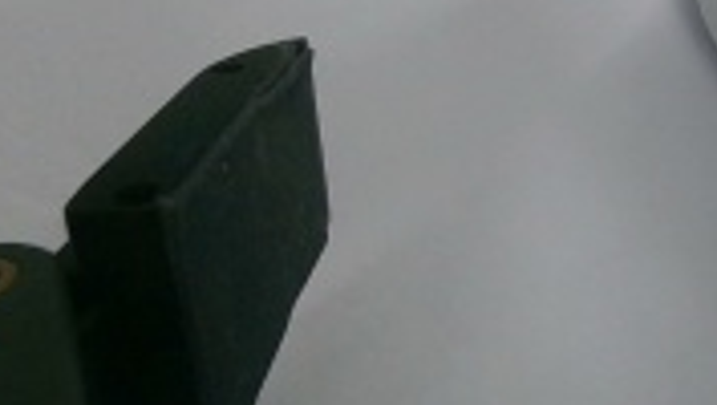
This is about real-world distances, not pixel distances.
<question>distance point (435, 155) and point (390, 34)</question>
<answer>Just about 2.7 cm.</answer>
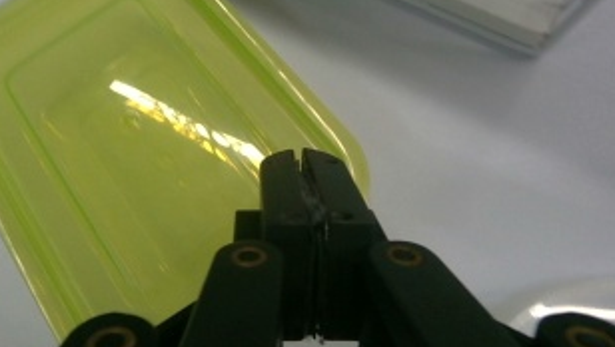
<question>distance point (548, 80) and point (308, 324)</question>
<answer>Just about 18.1 cm.</answer>
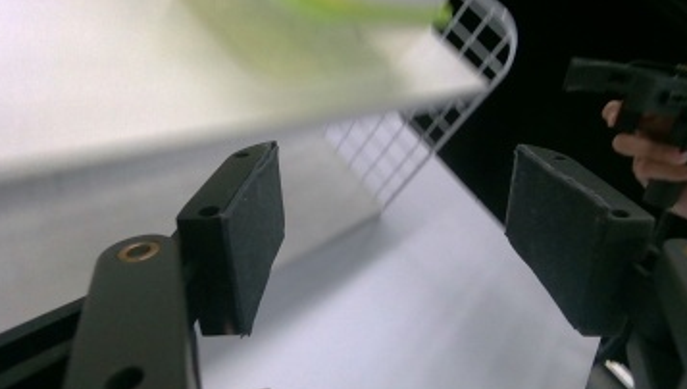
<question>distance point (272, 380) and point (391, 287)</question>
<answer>Just about 16.3 cm.</answer>
